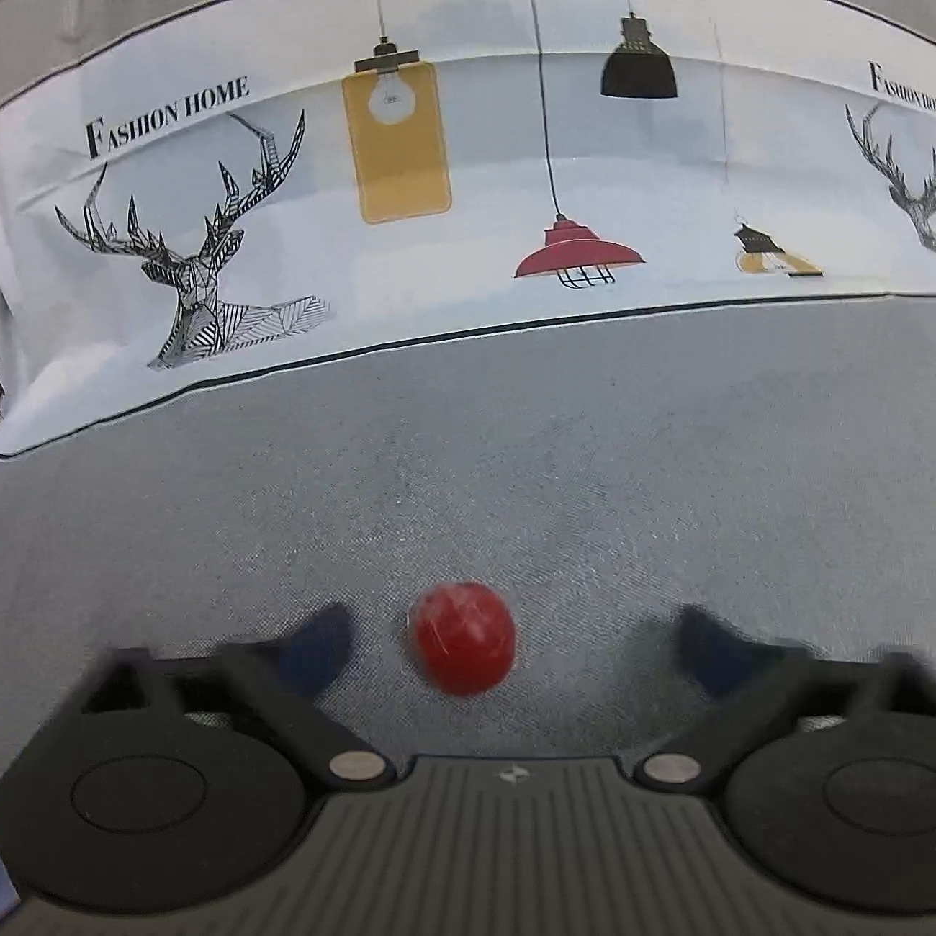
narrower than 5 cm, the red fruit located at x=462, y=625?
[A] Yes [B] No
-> A
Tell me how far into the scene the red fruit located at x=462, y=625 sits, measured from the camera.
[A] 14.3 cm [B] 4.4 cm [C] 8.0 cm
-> A
